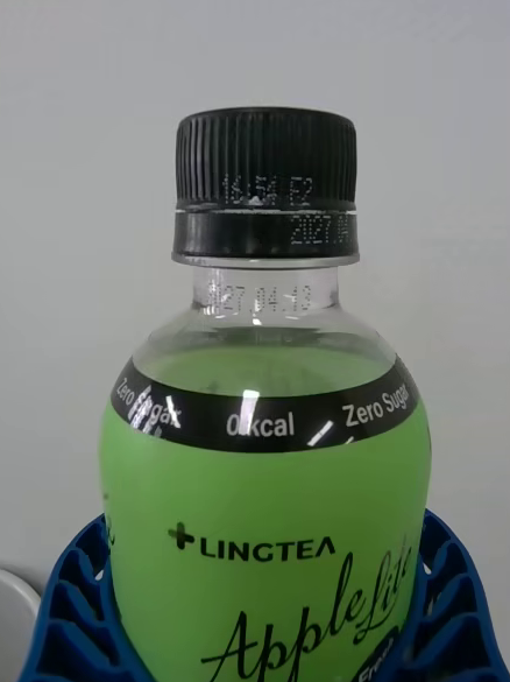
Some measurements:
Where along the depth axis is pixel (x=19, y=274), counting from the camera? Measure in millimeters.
208 millimeters
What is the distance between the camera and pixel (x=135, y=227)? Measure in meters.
0.201 meters
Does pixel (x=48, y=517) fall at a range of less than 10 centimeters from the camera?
no
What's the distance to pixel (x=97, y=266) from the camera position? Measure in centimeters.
20.4 centimeters
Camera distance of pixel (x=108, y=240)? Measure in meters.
0.203 meters
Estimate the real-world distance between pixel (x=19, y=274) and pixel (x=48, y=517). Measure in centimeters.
12.0 centimeters
